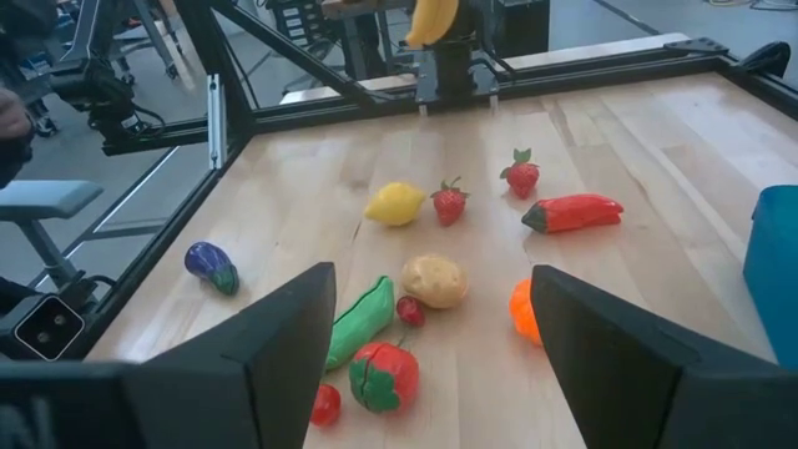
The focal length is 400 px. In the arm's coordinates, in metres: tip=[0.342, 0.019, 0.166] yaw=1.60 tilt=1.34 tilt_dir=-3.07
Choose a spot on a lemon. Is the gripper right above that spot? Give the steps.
Lemon: pixel (394, 205)
Spot straight below the gripper: below the picture
Gap right in the picture ≈ -0.039 m
Gap up in the picture ≈ 0.269 m
Picture right, in the arm's axes = (cos(yaw), sin(yaw)) = (cos(1.60), sin(1.60)) = (-0.029, 1.000)
Picture up, in the arm's axes = (-sin(yaw), cos(yaw)) = (-1.000, -0.029)
Move = gap right × picture right + gap up × picture up = -0.039 × (-0.029, 1.000) + 0.269 × (-1.000, -0.029) = (-0.268, -0.047) m
New position = tip + move = (0.342, 0.019) + (-0.268, -0.047) = (0.074, -0.028) m
Distance to move = √((-0.268)² + (-0.047)²) = 0.272 m
Lined up (within 0.02 m)? 0.272 ≥ 0.02, so no
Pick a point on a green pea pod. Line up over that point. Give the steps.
Green pea pod: pixel (367, 317)
Spot straight below the gripper: below the picture
Gap right in the picture ≈ -0.061 m
Gap up in the picture ≈ 0.131 m
Picture right, in the arm's axes = (cos(yaw), sin(yaw)) = (cos(1.60), sin(1.60)) = (-0.029, 1.000)
Picture up, in the arm's axes = (-sin(yaw), cos(yaw)) = (-1.000, -0.029)
Move = gap right × picture right + gap up × picture up = -0.061 × (-0.029, 1.000) + 0.131 × (-1.000, -0.029) = (-0.129, -0.065) m
New position = tip + move = (0.342, 0.019) + (-0.129, -0.065) = (0.213, -0.046) m
Distance to move = √((-0.129)² + (-0.065)²) = 0.144 m
Lined up to begin with (within 0.02 m)? 0.144 ≥ 0.02, so no
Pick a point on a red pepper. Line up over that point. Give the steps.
Red pepper: pixel (571, 212)
Spot straight below the gripper: below the picture
Gap right in the picture ≈ 0.121 m
Gap up in the picture ≈ 0.222 m
Picture right, in the arm's axes = (cos(yaw), sin(yaw)) = (cos(1.60), sin(1.60)) = (-0.029, 1.000)
Picture up, in the arm's axes = (-sin(yaw), cos(yaw)) = (-1.000, -0.029)
Move = gap right × picture right + gap up × picture up = 0.121 × (-0.029, 1.000) + 0.222 × (-1.000, -0.029) = (-0.226, 0.115) m
New position = tip + move = (0.342, 0.019) + (-0.226, 0.115) = (0.116, 0.134) m
Distance to move = √((-0.226)² + 0.115²) = 0.254 m
Lined up to begin with (within 0.02 m)? 0.254 ≥ 0.02, so no
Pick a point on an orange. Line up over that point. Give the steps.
Orange: pixel (521, 312)
Spot straight below the gripper: below the picture
Gap right in the picture ≈ 0.049 m
Gap up in the picture ≈ 0.115 m
Picture right, in the arm's axes = (cos(yaw), sin(yaw)) = (cos(1.60), sin(1.60)) = (-0.029, 1.000)
Picture up, in the arm's axes = (-sin(yaw), cos(yaw)) = (-1.000, -0.029)
Move = gap right × picture right + gap up × picture up = 0.049 × (-0.029, 1.000) + 0.115 × (-1.000, -0.029) = (-0.116, 0.046) m
New position = tip + move = (0.342, 0.019) + (-0.116, 0.046) = (0.226, 0.065) m
Distance to move = √((-0.116)² + 0.046²) = 0.125 m
Lined up to begin with (within 0.02 m)? 0.125 ≥ 0.02, so no
